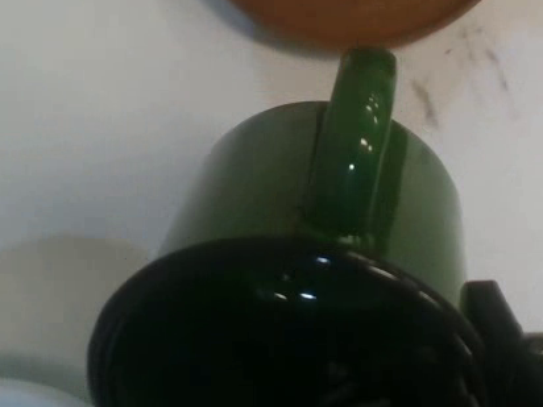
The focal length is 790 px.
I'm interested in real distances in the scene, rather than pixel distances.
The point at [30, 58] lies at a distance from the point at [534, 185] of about 21.4cm.
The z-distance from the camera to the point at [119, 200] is 33.8cm.
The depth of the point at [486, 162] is 31.6cm.
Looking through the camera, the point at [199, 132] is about 33.3cm away.
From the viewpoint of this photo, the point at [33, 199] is 34.2cm away.
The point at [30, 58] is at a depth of 34.2cm.
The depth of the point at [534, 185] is 31.4cm.
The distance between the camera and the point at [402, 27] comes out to 31.0cm.
